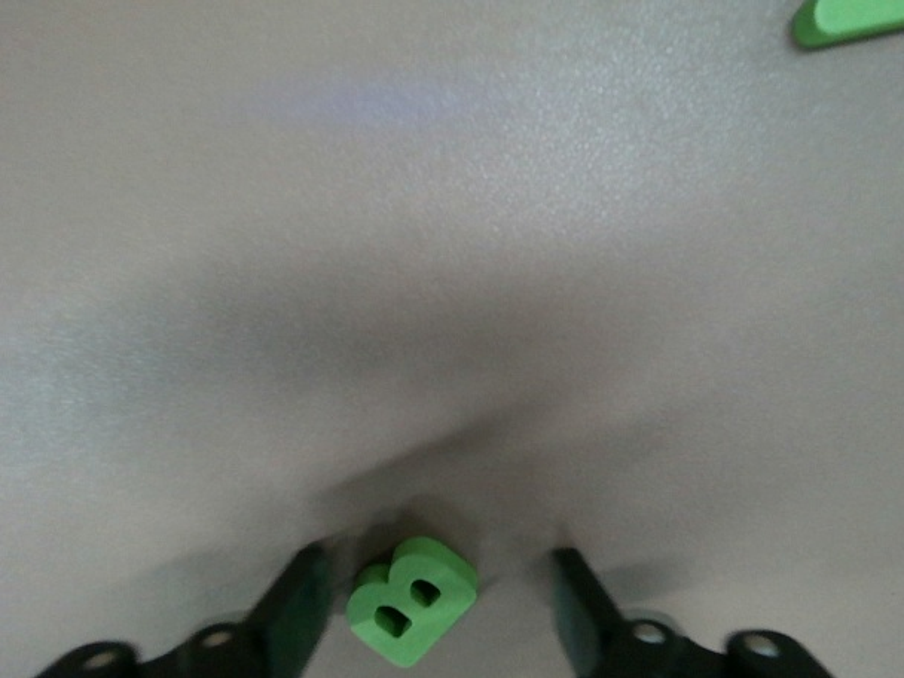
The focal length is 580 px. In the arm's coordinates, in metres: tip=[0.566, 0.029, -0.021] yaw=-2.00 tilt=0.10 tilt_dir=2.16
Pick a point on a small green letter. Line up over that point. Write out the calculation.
Small green letter: pixel (408, 602)
Where the gripper would land: (441, 568)
Gap right in the picture ≈ -0.006 m
Gap up in the picture ≈ 0.002 m
Picture right, in the arm's axes = (cos(yaw), sin(yaw)) = (cos(-2.00), sin(-2.00)) = (-0.416, -0.909)
Picture up, in the arm's axes = (-sin(yaw), cos(yaw)) = (0.909, -0.416)
Move = gap right × picture right + gap up × picture up = -0.006 × (-0.416, -0.909) + 0.002 × (0.909, -0.416) = (0.004, 0.005) m
Goal = tip + move = (0.566, 0.029) + (0.004, 0.005) = (0.570, 0.034) m
Length of the move = √(0.004² + 0.005²) = 0.006 m
Already lined up (within 0.02 m)? 0.006 < 0.02, so yes
